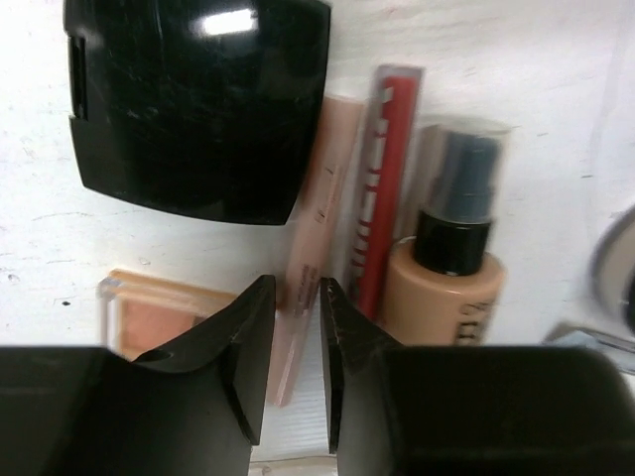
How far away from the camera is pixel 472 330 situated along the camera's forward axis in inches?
4.66

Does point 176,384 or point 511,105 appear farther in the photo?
point 511,105

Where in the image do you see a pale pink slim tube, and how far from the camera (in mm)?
(313, 219), 132 mm

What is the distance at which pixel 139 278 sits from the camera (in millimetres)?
150

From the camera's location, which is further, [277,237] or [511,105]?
[277,237]

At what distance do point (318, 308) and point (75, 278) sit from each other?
96 millimetres

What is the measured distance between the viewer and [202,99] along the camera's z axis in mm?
101

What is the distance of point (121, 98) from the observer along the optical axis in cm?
10.1

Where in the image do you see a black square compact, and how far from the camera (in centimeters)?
[199, 99], 10.1 centimeters

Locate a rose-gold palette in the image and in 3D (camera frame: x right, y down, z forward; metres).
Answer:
(160, 302), at (-0.059, 0.024, 0.154)

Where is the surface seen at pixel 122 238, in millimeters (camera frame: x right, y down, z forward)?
(-69, -1, 143)

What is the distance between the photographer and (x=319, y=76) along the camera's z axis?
0.333ft

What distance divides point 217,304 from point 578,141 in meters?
0.140

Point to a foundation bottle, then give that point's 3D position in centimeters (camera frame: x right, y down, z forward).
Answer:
[451,279], at (4.3, 1.1, 11.7)

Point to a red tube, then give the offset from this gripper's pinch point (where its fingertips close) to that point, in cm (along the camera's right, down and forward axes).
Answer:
(382, 189), offset (2.9, -3.3, -2.5)

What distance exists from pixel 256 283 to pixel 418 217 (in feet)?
0.190

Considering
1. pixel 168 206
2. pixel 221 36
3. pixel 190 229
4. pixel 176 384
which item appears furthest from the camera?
pixel 190 229

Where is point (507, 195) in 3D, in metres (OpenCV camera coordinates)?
(0.069, -0.016, 0.135)

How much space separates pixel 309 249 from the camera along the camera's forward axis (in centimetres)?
13.7

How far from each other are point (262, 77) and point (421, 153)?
56mm

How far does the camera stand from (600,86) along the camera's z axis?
11.8 cm

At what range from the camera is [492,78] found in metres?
0.117
